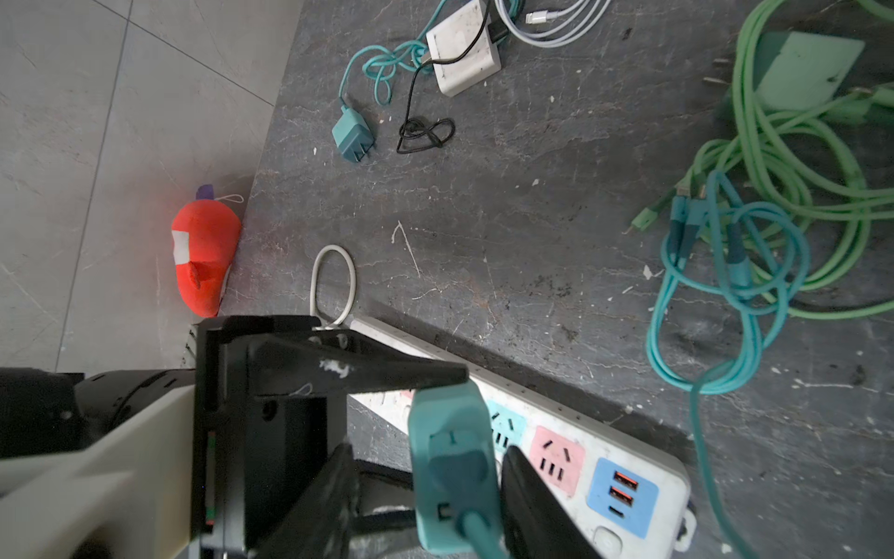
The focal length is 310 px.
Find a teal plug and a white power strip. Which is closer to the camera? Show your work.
Teal plug: pixel (352, 134), depth ≈ 37.7 cm
White power strip: pixel (619, 484), depth ≈ 20.3 cm
Compare the depths: 20.3 < 37.7
Closer: white power strip
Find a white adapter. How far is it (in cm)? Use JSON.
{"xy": [451, 36], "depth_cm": 29.1}
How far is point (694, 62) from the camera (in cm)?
22.2
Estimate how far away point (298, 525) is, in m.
0.064
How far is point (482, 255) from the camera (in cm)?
30.1
